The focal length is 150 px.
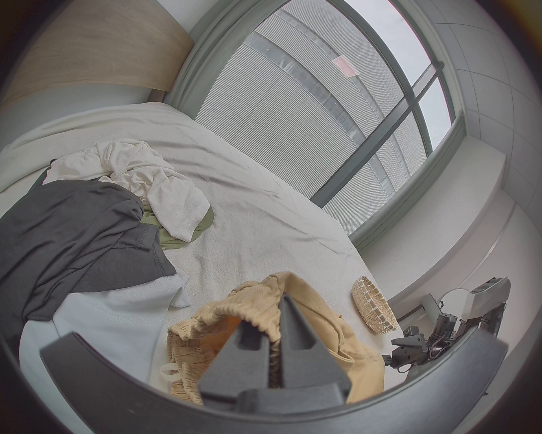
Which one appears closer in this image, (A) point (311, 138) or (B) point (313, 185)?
(A) point (311, 138)

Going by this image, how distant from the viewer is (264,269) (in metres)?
0.33

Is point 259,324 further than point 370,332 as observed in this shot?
No

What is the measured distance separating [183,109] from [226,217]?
3.166ft

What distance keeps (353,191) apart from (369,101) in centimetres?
90.9

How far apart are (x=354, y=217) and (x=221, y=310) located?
1.85m

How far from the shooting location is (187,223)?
0.26m

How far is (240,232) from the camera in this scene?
374mm

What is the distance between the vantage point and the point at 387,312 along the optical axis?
0.48m

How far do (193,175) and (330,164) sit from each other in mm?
1272

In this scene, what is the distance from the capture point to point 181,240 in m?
0.24

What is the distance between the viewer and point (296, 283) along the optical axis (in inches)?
3.55

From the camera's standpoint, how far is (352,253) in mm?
997

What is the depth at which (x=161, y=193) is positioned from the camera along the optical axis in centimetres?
23.4

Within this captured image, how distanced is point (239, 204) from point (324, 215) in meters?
1.02

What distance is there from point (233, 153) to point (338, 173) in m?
1.04

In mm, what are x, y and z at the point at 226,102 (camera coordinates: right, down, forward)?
(-324, -845, 874)

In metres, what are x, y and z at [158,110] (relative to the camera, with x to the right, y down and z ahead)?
(-0.605, -0.580, 0.553)

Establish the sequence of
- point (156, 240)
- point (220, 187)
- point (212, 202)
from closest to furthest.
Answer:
point (156, 240) → point (212, 202) → point (220, 187)

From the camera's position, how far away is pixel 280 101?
931 mm

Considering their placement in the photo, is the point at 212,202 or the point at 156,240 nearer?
the point at 156,240

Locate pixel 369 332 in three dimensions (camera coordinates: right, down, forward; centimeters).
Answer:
(35.8, 41.4, 37.7)

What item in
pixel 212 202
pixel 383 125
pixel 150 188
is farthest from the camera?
pixel 383 125
